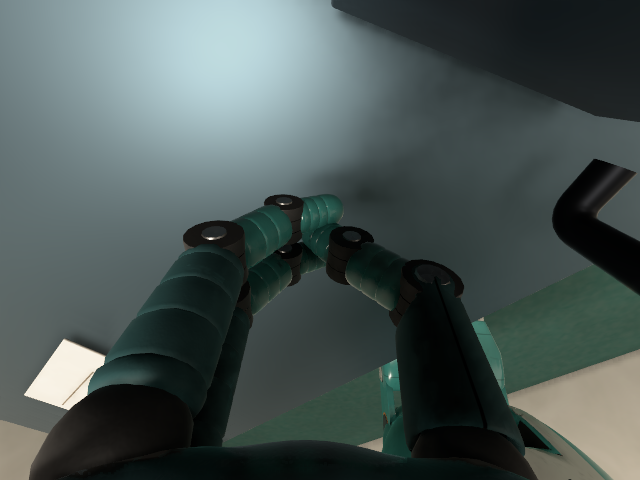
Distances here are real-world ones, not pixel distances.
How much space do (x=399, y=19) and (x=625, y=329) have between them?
2.238m

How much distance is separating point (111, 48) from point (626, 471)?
8.033 ft

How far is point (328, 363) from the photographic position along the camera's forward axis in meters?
0.326

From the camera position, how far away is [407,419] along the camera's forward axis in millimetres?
55

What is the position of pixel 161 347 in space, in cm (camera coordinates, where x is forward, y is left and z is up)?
(4.3, 2.7, -1.9)

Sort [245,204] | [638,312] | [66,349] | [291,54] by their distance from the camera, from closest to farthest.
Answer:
[291,54]
[245,204]
[66,349]
[638,312]

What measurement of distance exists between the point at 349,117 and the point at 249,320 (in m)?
0.145

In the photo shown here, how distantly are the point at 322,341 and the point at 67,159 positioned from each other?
28.8 centimetres

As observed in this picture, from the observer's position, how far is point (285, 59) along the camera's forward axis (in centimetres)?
15.3

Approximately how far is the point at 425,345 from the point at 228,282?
5.2 centimetres

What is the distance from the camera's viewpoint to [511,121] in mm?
169

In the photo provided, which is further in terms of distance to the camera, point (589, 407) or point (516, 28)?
point (589, 407)

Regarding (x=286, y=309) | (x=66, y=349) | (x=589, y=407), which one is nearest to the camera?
(x=286, y=309)

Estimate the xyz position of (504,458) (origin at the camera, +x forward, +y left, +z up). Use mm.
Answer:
(43, -31, -37)

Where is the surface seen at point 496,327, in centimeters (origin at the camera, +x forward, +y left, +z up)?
(144.7, -101.4, -50.3)

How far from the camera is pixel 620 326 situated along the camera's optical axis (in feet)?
4.655

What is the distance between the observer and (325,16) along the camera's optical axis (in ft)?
0.467

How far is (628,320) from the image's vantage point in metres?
1.391

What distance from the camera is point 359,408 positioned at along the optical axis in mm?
2004

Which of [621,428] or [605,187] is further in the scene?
[621,428]

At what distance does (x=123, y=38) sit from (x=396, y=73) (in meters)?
0.165

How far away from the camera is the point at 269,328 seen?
0.954 feet
